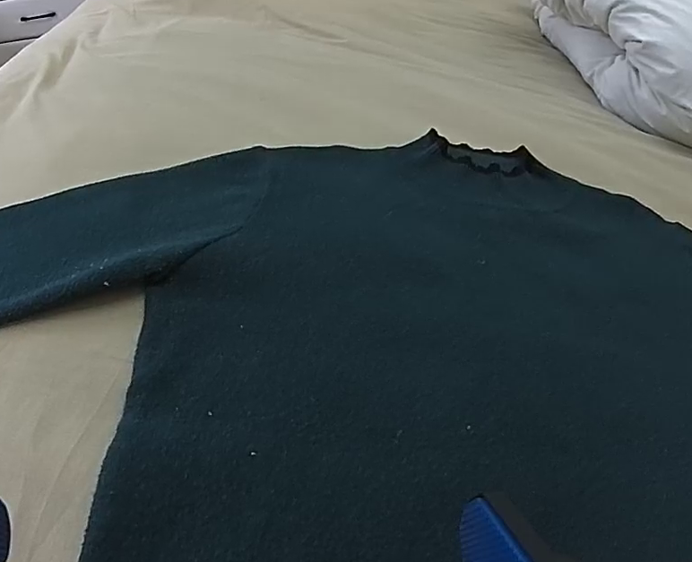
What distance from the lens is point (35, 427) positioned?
8.81 inches

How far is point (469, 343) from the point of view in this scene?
30.0cm

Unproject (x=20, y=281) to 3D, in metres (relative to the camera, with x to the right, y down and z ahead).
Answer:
(-0.192, -0.003, 0.285)

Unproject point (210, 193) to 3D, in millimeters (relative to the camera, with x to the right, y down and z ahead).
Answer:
(-94, -63, 374)

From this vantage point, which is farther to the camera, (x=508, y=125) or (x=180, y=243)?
(x=508, y=125)

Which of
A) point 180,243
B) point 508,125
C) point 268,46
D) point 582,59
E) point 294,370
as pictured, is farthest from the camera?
point 582,59

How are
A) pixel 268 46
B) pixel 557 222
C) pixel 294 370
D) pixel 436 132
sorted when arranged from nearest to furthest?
pixel 294 370
pixel 557 222
pixel 436 132
pixel 268 46

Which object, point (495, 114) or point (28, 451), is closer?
point (28, 451)

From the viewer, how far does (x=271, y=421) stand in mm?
243

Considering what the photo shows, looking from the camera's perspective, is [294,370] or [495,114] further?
[495,114]

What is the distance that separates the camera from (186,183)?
1.254 feet

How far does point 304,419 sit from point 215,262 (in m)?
0.117

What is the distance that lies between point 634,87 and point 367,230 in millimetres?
521

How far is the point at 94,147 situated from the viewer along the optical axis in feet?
1.380

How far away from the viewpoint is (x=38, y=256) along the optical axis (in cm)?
30.2

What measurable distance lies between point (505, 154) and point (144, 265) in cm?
34.0

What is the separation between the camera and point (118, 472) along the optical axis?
0.207 metres

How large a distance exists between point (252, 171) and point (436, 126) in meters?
0.210

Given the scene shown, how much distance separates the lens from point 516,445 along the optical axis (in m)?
0.250

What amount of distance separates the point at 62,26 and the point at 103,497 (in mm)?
829

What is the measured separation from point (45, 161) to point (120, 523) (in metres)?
0.328

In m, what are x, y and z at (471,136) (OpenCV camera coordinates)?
(0.125, -0.140, 0.516)

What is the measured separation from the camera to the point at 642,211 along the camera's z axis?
453 millimetres
